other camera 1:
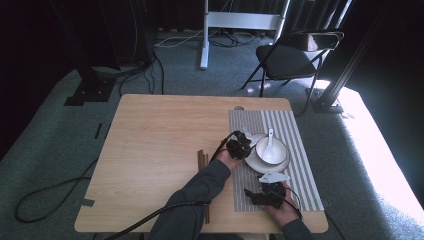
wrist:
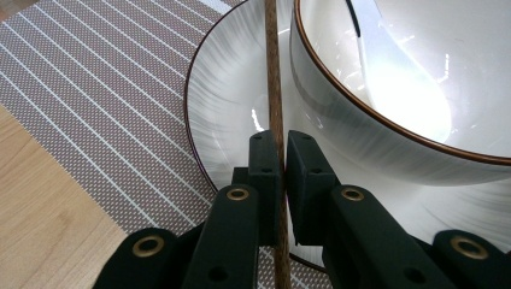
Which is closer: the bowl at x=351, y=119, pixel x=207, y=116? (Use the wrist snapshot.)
The bowl at x=351, y=119, I think.
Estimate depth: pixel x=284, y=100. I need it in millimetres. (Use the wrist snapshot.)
Depth: 158 mm.
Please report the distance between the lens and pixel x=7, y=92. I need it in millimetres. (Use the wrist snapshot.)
Roughly 168 mm.
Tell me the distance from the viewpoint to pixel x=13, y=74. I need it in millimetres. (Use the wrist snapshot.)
It's 175 mm away.
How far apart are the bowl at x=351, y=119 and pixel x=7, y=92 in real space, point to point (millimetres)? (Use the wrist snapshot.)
Somewhere around 210 mm.
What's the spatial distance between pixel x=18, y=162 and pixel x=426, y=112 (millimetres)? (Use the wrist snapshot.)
I'd say 217 mm.
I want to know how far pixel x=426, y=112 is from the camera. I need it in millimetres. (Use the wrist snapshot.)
Depth: 122 mm.
